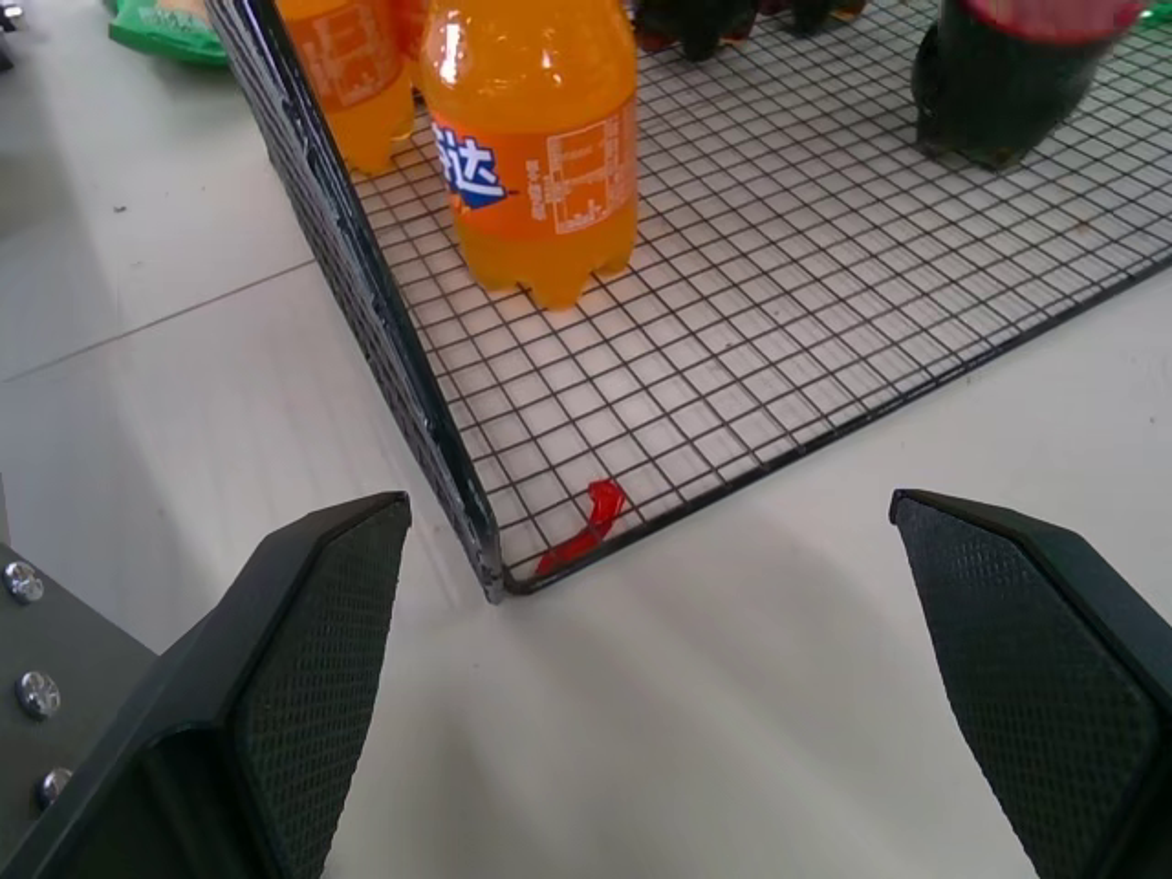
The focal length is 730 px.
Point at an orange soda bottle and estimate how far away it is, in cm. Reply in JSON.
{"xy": [530, 147], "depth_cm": 19.9}
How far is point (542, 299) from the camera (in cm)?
24.4
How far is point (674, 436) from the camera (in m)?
0.212
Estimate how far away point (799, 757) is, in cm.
15.3
